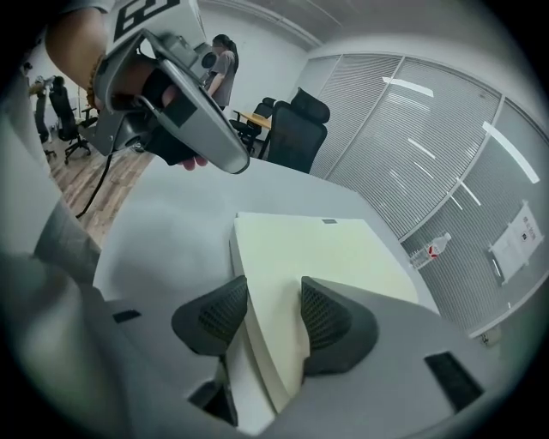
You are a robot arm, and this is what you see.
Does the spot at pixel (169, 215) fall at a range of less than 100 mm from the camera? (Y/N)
N

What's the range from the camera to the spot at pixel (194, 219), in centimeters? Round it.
18 cm

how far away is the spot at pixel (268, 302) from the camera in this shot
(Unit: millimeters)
92 mm

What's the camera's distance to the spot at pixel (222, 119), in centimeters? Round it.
8 cm

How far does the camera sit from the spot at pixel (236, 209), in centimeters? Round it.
23 cm

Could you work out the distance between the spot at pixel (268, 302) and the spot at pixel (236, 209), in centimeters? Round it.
18 cm

